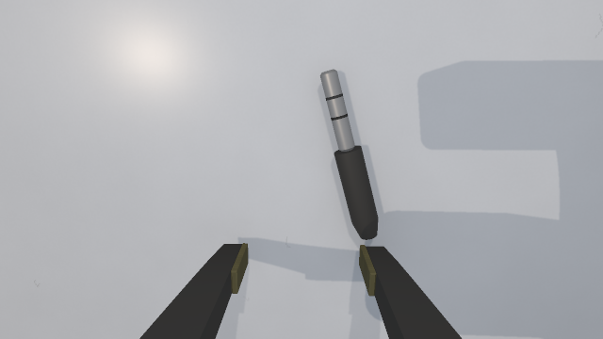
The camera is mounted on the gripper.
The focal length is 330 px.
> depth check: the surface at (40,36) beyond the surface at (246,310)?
no
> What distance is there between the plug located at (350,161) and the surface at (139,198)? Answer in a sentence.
The 3D distance between the plug located at (350,161) and the surface at (139,198) comes to 9.0 cm.
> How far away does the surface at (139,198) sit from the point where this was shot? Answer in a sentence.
The camera depth at the surface at (139,198) is 14.0 cm.
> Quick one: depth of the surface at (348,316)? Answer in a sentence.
From the viewpoint of this photo, the surface at (348,316) is 15.1 cm away.
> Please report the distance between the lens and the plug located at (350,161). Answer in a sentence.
Seen from the camera, the plug located at (350,161) lies at a depth of 12.1 cm.
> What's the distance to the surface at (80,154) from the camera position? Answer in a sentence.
The estimated depth of the surface at (80,154) from the camera is 13.6 cm.
